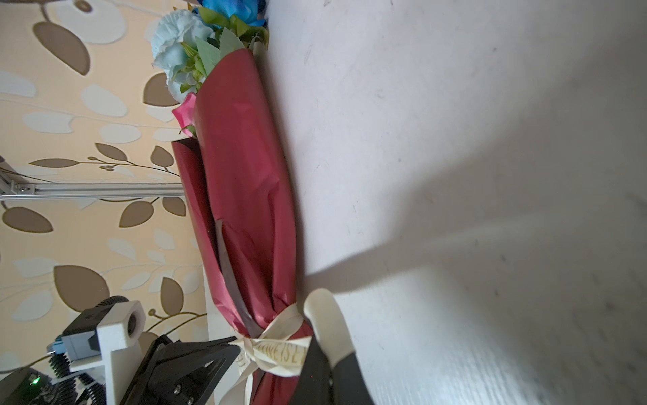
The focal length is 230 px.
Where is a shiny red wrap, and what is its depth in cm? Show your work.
Pixel: (232, 167)
Edges: (208, 77), (272, 319)
Apparent size = √((272 − 208)² + (319 − 77)²) = 250 px
Physical size ≈ 20.8 cm
Depth = focal length × physical size ÷ apparent size = 230 × 20.8 ÷ 250 = 19.1 cm
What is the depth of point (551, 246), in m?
0.068
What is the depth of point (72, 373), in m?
0.218
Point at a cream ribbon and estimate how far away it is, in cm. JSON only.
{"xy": [270, 353], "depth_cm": 15.9}
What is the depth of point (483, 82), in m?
0.079
